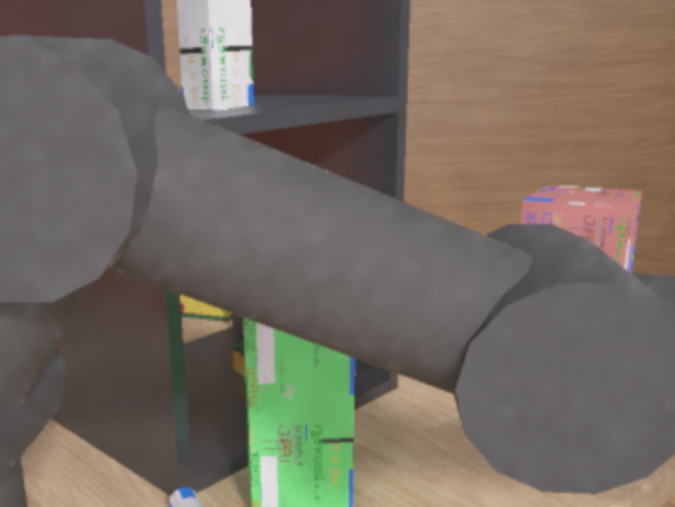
I'm trying to figure out how much farther back pixel (216,457) is than pixel (441,283). Any idea?
(A) 17 centimeters (B) 30 centimeters
B
Tell me if the box at (299,427) is nearer to the camera than 100 centimeters.
(A) Yes (B) No
A
From the camera's point of view, which is nearer: pixel (651,356) or pixel (314,61)?
(A) pixel (651,356) (B) pixel (314,61)
A
Find the distance between pixel (361,419) and the camera.
(A) 66 centimeters (B) 195 centimeters (C) 95 centimeters (D) 136 centimeters
A
What depth would a depth sensor at the camera report for pixel (219,4)?
(A) 55 centimeters (B) 30 centimeters
A
camera to pixel (195,351) distance pls
(A) 268 centimeters (B) 144 centimeters (C) 77 centimeters
C
